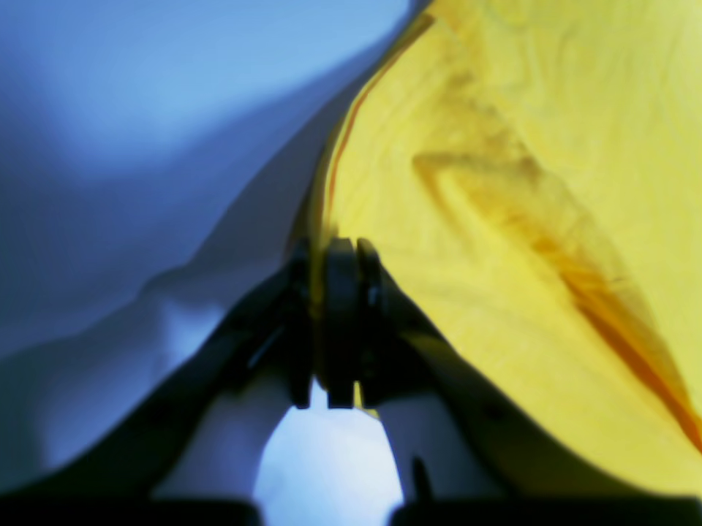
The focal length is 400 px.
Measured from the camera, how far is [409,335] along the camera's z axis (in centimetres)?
7.9

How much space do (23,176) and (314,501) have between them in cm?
13.8

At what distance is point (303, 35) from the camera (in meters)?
0.14

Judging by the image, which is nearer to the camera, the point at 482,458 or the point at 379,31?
the point at 482,458

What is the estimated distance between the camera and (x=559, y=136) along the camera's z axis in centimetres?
18.0

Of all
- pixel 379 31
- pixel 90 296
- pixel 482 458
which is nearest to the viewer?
pixel 482 458

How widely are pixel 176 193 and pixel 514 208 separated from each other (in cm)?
13.0

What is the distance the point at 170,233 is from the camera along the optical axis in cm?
12.3

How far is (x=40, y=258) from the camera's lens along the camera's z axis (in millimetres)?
108

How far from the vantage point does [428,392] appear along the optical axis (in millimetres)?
70

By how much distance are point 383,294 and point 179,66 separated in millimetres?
101

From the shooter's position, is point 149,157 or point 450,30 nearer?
point 149,157

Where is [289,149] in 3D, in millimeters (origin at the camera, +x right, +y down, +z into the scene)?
(-22, -40, 140)

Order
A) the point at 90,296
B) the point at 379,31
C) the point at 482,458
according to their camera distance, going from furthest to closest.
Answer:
the point at 379,31 → the point at 90,296 → the point at 482,458

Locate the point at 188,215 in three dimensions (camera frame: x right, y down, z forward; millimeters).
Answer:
(-52, -15, 125)

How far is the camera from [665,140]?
0.661 ft

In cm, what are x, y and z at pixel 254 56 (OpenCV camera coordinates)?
(-3.3, -7.2, 13.7)

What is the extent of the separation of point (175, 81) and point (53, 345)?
0.09m

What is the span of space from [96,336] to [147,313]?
0.049ft

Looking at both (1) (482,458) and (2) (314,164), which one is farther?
(2) (314,164)

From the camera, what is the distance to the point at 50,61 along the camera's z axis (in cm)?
11.2

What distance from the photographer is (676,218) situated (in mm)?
203

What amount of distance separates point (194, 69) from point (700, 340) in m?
0.28
